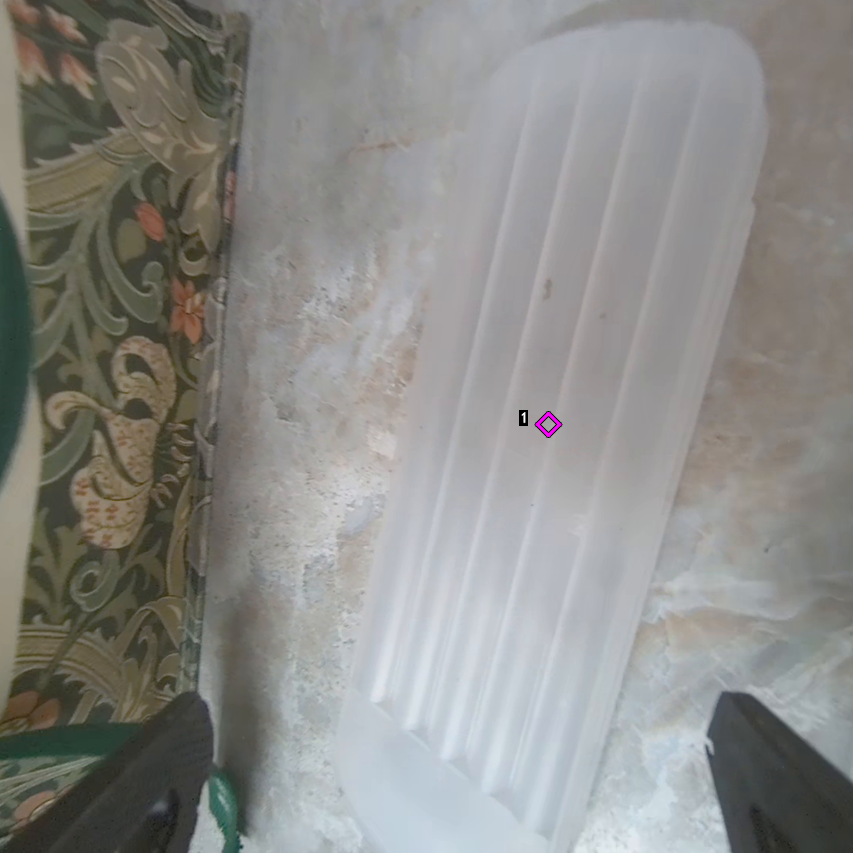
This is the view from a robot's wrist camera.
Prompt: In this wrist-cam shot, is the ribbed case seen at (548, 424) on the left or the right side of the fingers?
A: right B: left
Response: A

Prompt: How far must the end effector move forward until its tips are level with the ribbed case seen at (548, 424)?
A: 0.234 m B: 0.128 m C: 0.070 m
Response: C

